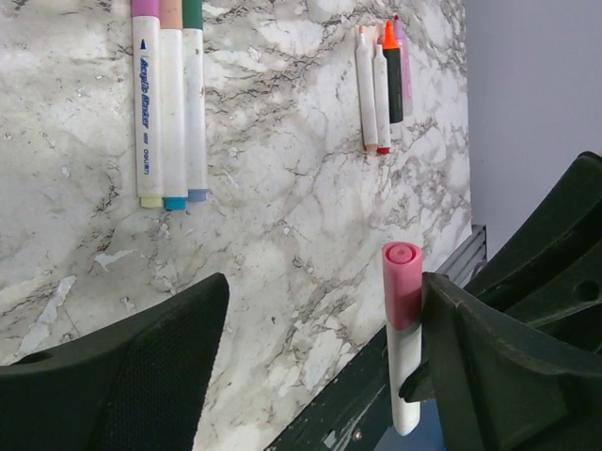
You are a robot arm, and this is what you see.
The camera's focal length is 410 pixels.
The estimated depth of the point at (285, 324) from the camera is 31.3 cm.
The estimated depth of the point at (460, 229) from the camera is 65.6 cm.
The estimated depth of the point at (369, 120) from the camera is 38.6 cm.
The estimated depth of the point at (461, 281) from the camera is 65.7 cm.
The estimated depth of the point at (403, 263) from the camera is 11.9 cm.
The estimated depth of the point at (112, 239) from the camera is 20.7 cm.
